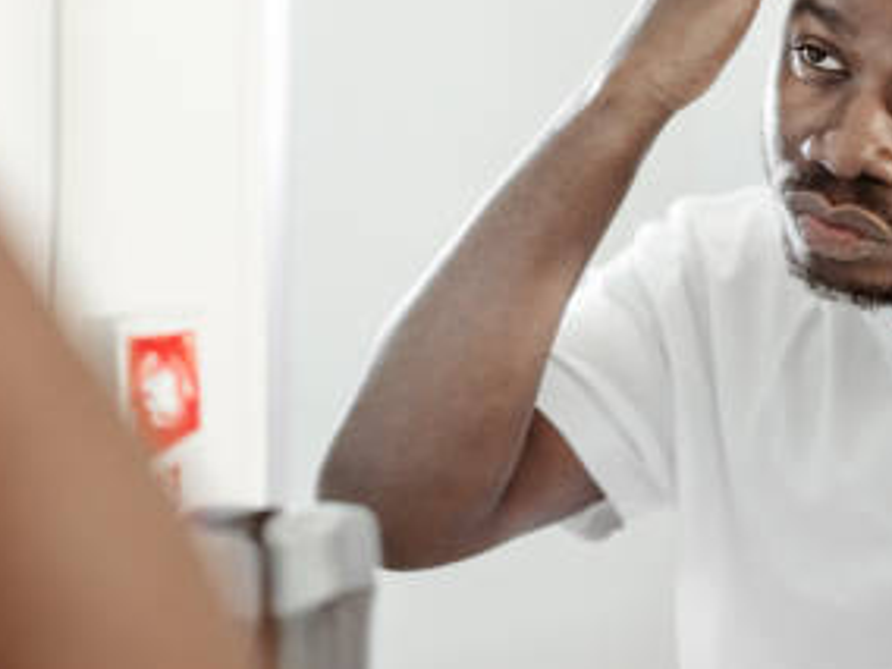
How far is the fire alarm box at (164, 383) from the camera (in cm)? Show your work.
Opposite edges: (157, 329), (168, 452)
Physical size: about 8.8 cm
Size in pixels = sqrt((168 - 157)^2 + (452 - 329)^2) = 123 px
Focal length: about 1990 px
Depth = focal length * physical size / size in pixels = 1990 * 8.8 / 123 = 142.4 cm
